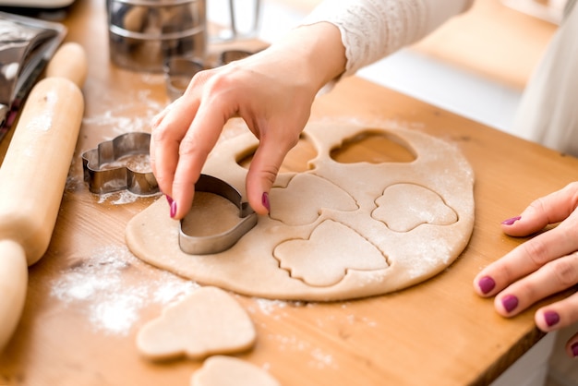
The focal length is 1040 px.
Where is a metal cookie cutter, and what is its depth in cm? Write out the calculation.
Position in the image: (222, 236)
Edges: (201, 254), (234, 188)
Size in the image = sqrt((234 - 201)**2 + (254 - 188)**2) = 74 px
Real size ~ 5.3 cm
Distance = focal length * real size / size in the image = 1040 * 5.3 / 74 = 74.5 cm
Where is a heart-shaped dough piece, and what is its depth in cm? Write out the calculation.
Position in the image: (198, 328)
Edges: (137, 340), (249, 318)
Size in the image = sqrt((249 - 137)**2 + (340 - 318)**2) = 114 px
Real size ~ 7.4 cm
Distance = focal length * real size / size in the image = 1040 * 7.4 / 114 = 67.5 cm
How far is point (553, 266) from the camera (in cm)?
72.4
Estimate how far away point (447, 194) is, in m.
0.824
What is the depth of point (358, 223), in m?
0.774
